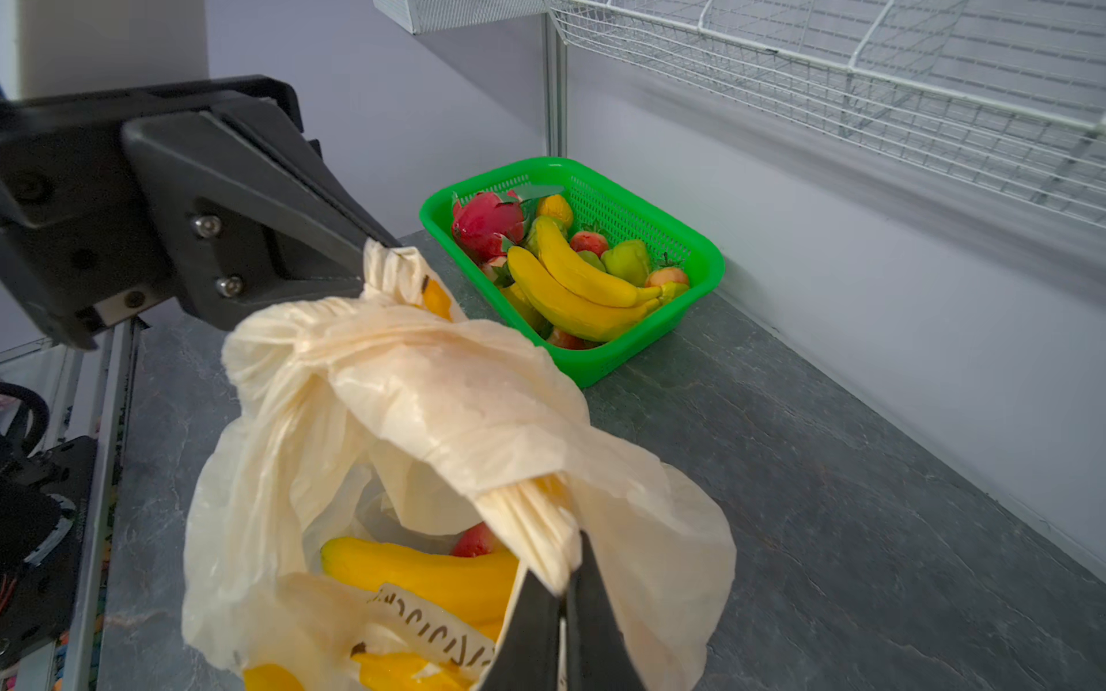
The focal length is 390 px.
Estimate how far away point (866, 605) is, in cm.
31.5
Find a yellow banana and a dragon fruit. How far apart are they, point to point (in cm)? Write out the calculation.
Yellow banana: at (593, 322), depth ≈ 39.9 cm
Dragon fruit: at (489, 221), depth ≈ 52.9 cm
Offset across the image ≈ 18.5 cm
Depth offset = 52.9 − 39.9 = 13.0 cm
Distance = √(offset across the image² + depth offset²) = √(18.5² + 13.0²) = 22.6 cm
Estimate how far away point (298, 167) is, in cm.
12.4
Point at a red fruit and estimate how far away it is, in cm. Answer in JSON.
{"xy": [589, 240], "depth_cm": 55.6}
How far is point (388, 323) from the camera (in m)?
0.09
